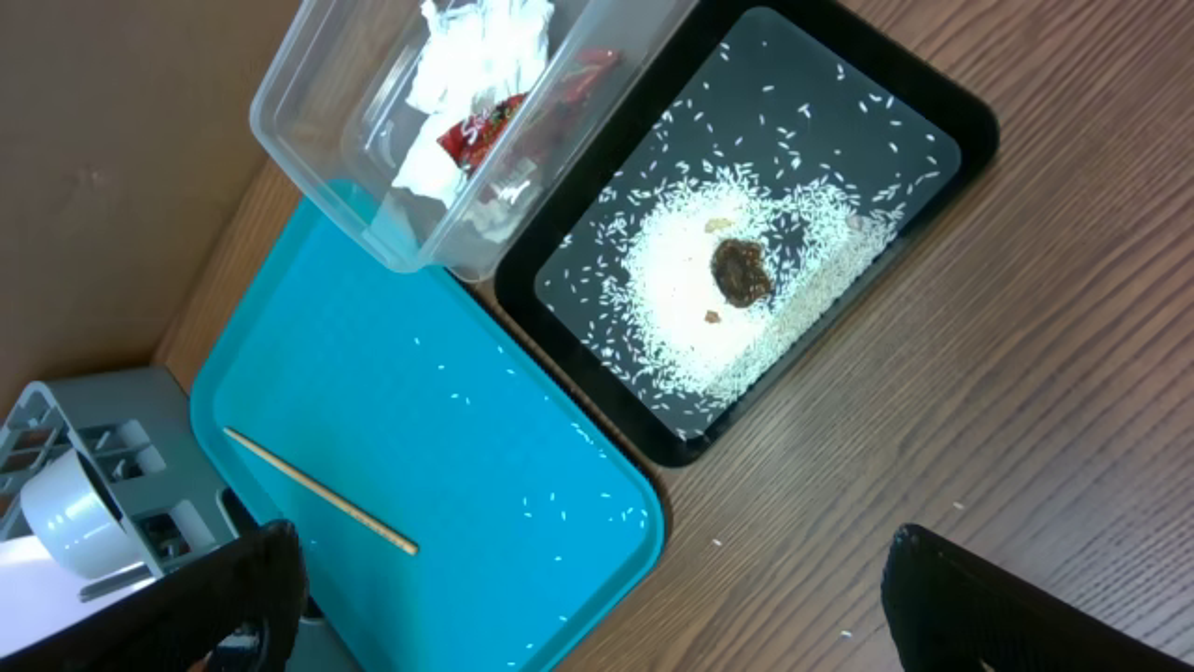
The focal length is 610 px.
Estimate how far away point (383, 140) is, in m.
0.49
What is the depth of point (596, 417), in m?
0.44
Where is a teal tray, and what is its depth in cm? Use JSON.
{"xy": [366, 372], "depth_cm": 51.2}
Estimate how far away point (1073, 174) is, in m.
0.33
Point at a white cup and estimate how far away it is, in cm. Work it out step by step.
Position in the image: (68, 506)
Opposite edges: (44, 468), (107, 574)
Span in pixels = √((107 - 44)² + (574 - 468)²) = 123 px
Actual span ≈ 10.2 cm
Depth = focal length · actual span / span in pixels = 610 · 10.2 / 123 = 50.6 cm
